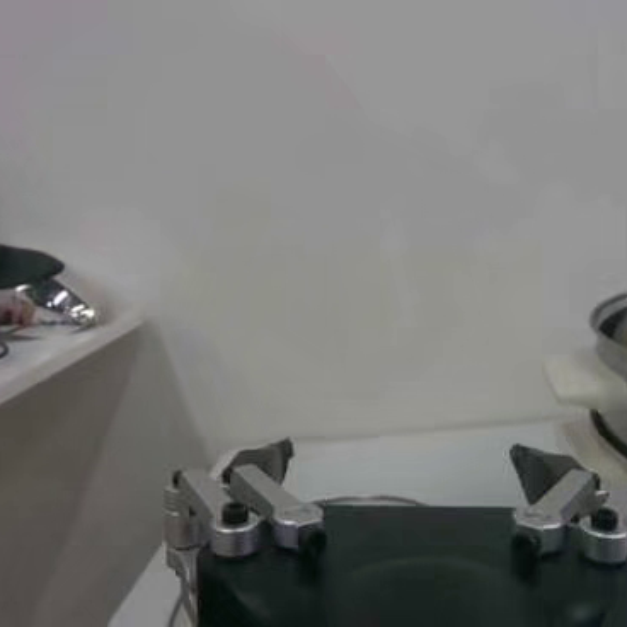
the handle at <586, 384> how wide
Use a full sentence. Width-wise, the handle at <586, 384> comes in at 4.1 cm.
